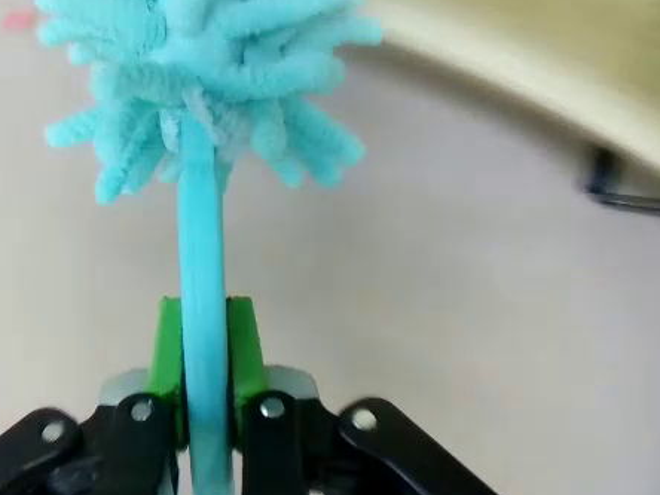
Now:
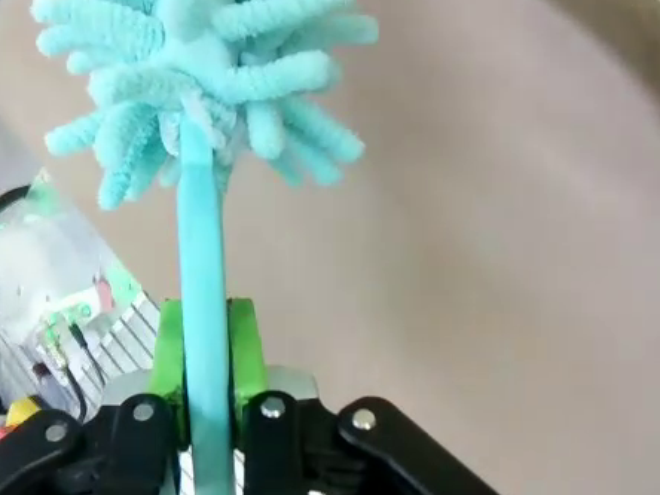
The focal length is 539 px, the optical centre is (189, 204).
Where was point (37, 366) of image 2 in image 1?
out of view
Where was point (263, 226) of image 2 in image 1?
hidden
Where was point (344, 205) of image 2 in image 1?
hidden
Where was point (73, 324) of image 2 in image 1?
out of view
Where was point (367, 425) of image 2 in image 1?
on the gripper
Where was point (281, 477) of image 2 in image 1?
on the gripper
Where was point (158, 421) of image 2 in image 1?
on the gripper
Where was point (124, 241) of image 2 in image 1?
hidden
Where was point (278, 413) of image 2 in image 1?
on the gripper
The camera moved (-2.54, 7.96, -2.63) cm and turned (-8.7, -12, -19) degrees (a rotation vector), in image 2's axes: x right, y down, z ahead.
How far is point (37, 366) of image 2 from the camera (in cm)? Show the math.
Match in image 1: out of view, so can't triangulate
Depth by eye ~ 80.1 cm
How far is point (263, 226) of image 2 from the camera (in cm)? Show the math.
Match in image 1: hidden, so can't triangulate
Depth by eye ~ 43.1 cm
